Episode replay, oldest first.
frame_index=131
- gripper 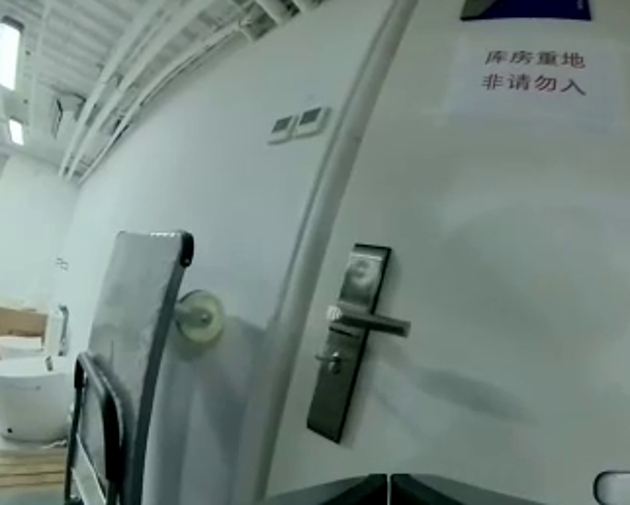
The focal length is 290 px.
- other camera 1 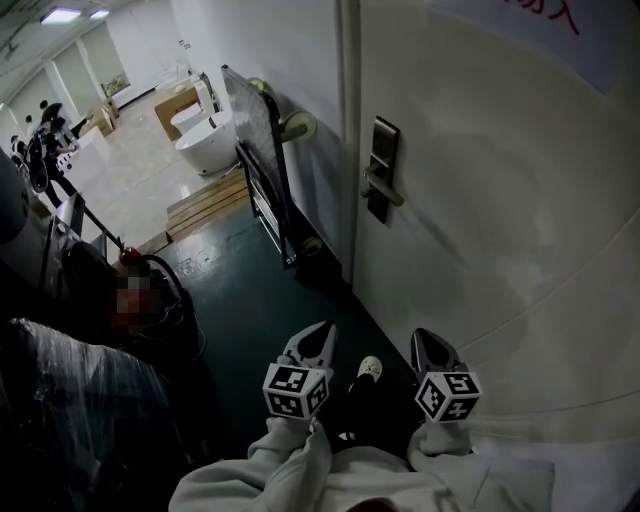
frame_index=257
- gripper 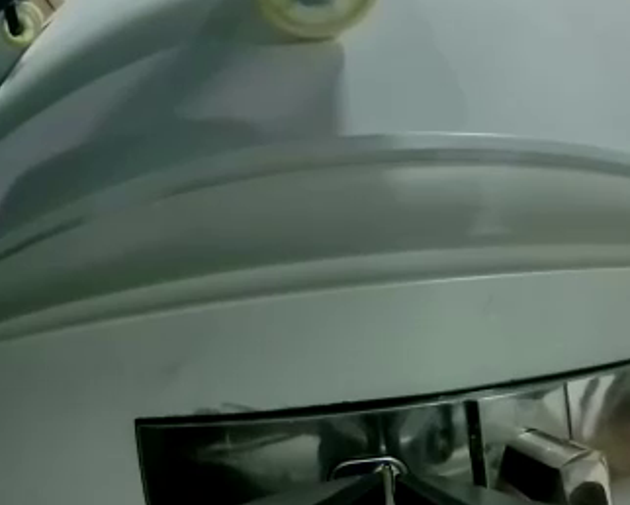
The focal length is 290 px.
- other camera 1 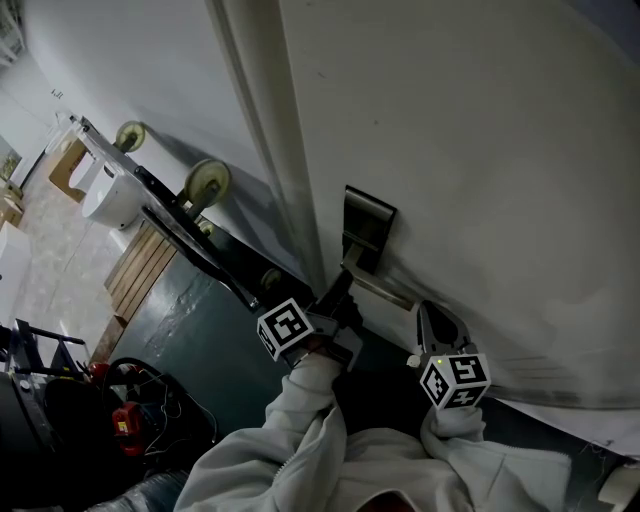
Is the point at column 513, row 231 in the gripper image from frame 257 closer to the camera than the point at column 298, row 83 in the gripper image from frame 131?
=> Yes
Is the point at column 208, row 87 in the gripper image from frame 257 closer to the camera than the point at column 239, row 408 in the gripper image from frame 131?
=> Yes
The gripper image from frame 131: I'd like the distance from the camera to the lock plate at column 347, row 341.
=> 44.9cm
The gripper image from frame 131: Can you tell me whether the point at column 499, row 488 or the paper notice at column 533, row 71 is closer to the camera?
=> The point at column 499, row 488
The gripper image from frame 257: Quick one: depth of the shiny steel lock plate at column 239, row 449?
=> 12.1cm
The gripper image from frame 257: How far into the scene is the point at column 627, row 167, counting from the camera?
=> 16.7cm
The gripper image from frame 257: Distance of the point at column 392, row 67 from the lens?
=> 27.3cm
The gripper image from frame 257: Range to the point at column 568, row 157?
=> 17.8cm
